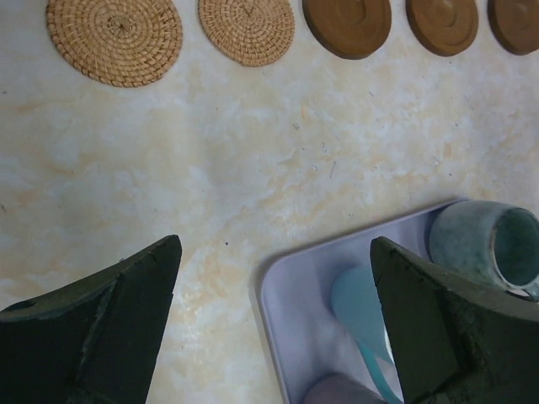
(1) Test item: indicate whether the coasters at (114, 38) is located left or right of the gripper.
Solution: Left!
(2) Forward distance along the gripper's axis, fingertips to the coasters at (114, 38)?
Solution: Approx. 20.9 centimeters.
